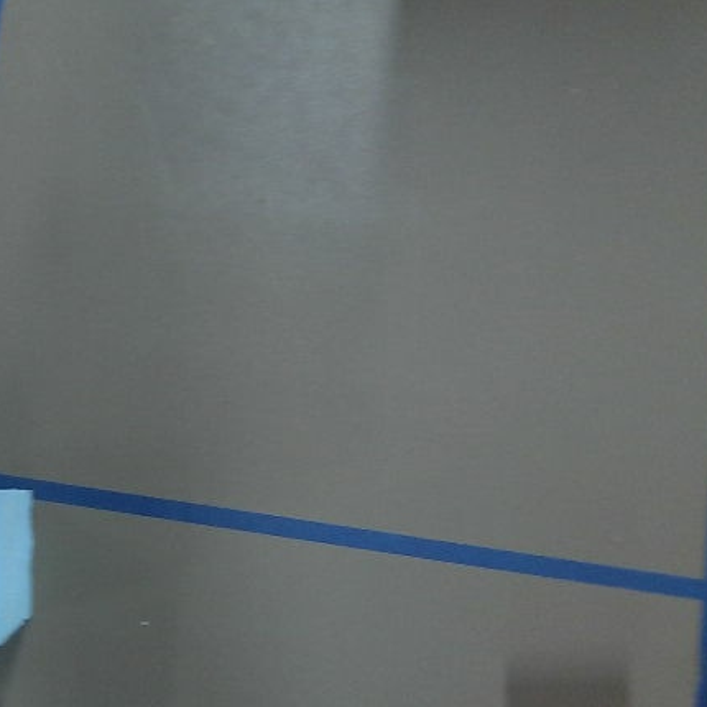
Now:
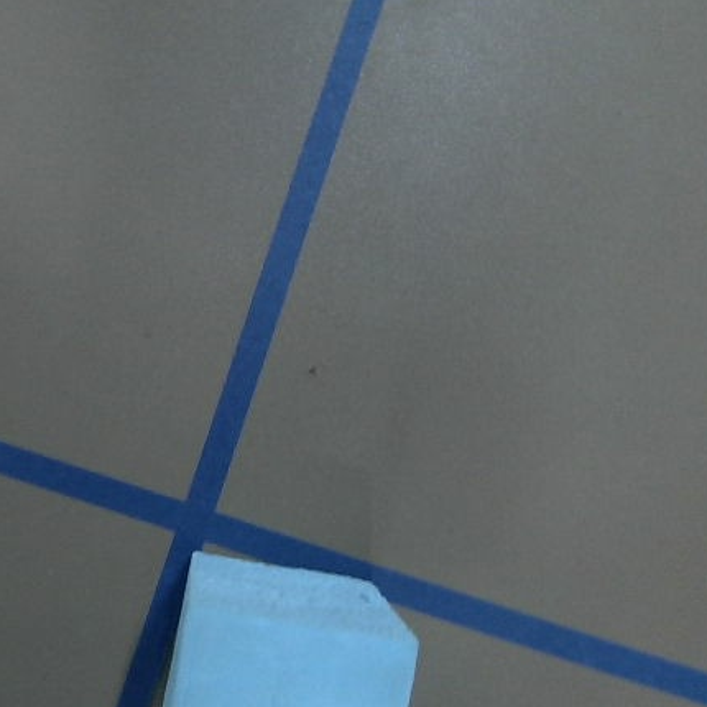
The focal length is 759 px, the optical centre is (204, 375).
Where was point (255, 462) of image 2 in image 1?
out of view
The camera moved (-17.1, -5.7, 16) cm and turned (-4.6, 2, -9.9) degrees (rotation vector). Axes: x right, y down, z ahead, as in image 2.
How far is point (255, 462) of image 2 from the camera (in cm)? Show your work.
In image 1: out of view, so can't triangulate
Depth by eye ≈ 24.6 cm
